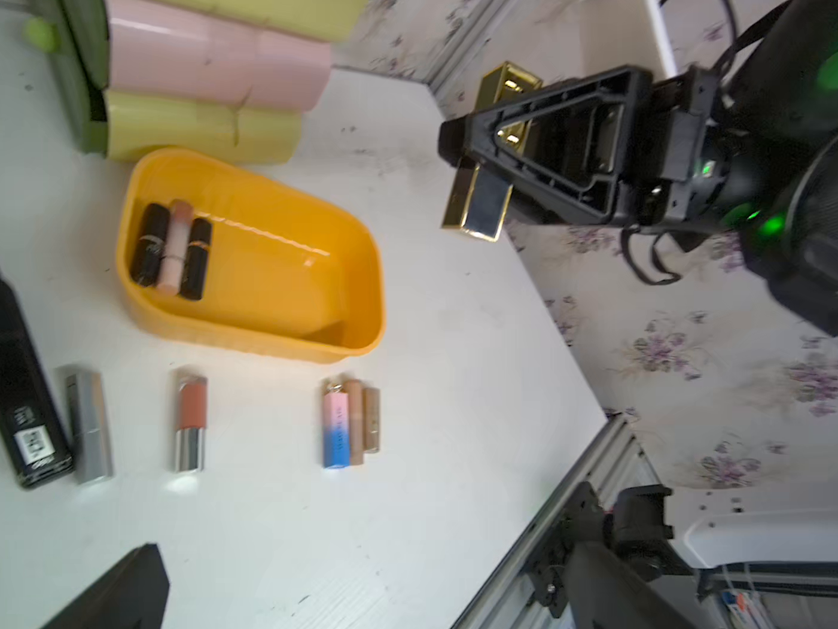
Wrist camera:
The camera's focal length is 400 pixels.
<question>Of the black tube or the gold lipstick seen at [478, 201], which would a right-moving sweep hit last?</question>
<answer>the gold lipstick</answer>
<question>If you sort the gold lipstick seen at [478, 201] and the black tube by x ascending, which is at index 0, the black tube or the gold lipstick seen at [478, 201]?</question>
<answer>the black tube</answer>
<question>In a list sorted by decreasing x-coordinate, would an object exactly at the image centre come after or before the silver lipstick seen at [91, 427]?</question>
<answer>before</answer>
